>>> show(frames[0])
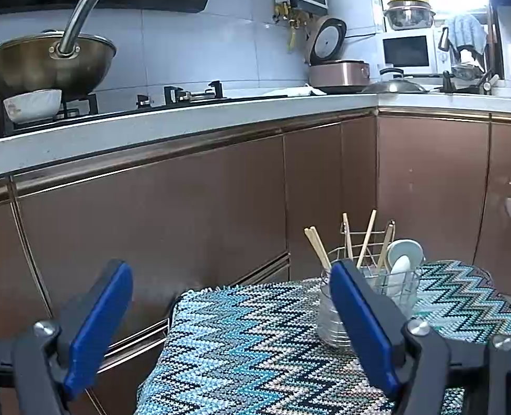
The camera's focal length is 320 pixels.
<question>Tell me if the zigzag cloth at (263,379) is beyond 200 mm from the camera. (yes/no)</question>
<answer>Yes</answer>
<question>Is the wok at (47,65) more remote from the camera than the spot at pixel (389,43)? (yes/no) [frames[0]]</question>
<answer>No</answer>
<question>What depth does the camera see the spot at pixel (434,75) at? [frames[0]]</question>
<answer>1326 mm</answer>
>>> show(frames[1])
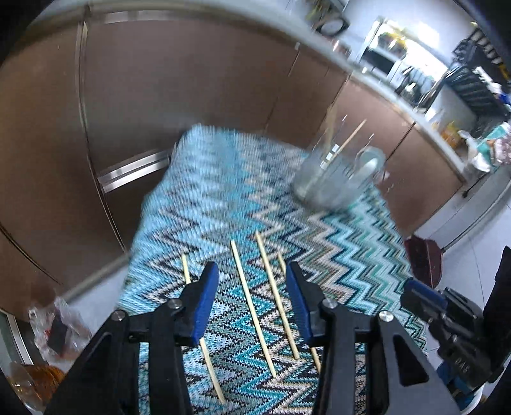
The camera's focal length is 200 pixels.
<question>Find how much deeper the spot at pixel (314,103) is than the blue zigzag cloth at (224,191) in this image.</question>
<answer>463 mm</answer>
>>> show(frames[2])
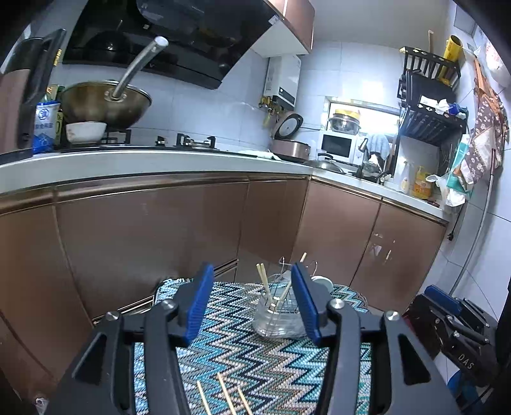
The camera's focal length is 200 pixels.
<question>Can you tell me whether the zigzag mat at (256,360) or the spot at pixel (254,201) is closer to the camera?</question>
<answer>The zigzag mat at (256,360)</answer>
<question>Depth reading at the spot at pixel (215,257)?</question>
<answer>641 mm</answer>
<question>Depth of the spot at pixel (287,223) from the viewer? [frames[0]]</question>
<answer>798 mm</answer>
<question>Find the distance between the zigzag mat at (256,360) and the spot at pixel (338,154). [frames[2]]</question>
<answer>1567 mm</answer>
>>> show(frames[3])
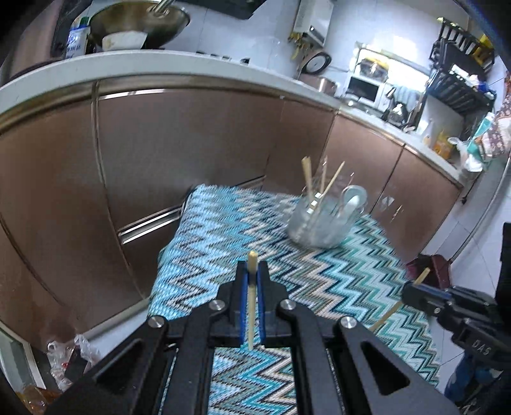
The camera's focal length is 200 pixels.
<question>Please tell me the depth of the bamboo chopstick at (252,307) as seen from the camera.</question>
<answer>120 mm</answer>
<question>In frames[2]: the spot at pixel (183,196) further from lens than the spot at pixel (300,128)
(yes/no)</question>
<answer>No</answer>
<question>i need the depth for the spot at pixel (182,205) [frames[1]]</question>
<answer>284 mm</answer>
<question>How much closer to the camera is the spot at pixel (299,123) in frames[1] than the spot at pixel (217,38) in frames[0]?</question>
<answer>356 mm</answer>
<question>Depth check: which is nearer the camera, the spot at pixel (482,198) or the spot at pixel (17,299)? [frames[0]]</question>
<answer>The spot at pixel (17,299)</answer>
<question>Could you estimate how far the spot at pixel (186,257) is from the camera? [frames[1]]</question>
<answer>239 mm</answer>
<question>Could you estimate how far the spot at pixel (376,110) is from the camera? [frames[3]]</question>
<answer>1170 mm</answer>
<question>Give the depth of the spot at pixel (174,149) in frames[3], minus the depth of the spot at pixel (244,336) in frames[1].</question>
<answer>198 mm</answer>
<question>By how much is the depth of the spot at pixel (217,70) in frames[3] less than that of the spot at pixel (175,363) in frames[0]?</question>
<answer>79 mm</answer>
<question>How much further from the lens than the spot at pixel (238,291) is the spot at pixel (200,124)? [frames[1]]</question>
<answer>194 mm</answer>
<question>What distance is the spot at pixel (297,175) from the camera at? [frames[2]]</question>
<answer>982 mm</answer>
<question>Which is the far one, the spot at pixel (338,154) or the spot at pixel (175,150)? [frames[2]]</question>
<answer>The spot at pixel (338,154)</answer>
